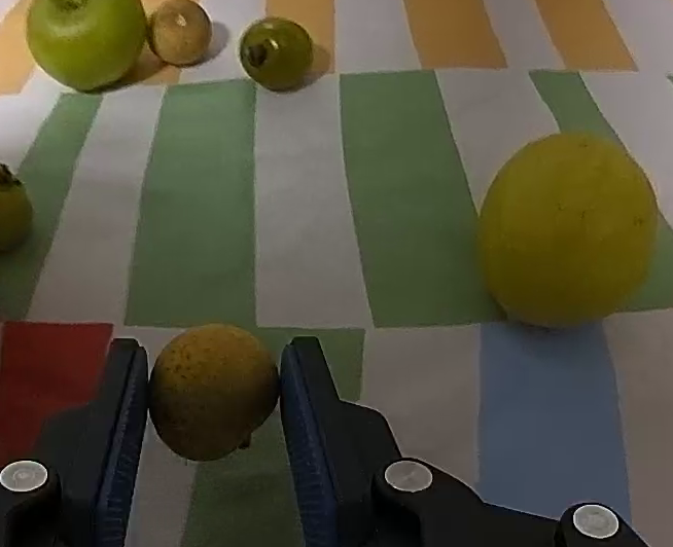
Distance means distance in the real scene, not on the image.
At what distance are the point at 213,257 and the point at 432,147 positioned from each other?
0.280ft

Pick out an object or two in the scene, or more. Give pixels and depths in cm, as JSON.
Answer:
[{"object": "small yellow-brown fruit", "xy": [215, 390], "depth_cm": 10.9}, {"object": "large yellow-green citrus", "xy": [565, 246], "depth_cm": 14.3}]

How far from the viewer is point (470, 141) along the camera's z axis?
21.8cm

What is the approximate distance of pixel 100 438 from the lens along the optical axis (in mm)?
83

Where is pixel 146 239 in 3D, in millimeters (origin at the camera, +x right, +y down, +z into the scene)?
(-59, -10, 192)

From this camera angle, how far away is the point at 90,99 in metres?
0.24

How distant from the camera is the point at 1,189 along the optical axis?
17.7cm

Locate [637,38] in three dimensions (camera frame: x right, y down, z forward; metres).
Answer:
(0.146, -0.102, 0.260)

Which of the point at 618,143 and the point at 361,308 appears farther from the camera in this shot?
the point at 618,143

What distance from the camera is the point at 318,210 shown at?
0.653 ft

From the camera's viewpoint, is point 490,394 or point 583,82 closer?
point 490,394

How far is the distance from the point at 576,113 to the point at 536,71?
0.03 m

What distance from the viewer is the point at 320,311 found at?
0.18 meters

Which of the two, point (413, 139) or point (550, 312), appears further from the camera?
point (413, 139)

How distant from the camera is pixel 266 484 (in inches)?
5.74

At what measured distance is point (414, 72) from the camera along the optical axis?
24.3 centimetres

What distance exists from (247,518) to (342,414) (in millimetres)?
62

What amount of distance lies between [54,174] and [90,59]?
0.157 feet
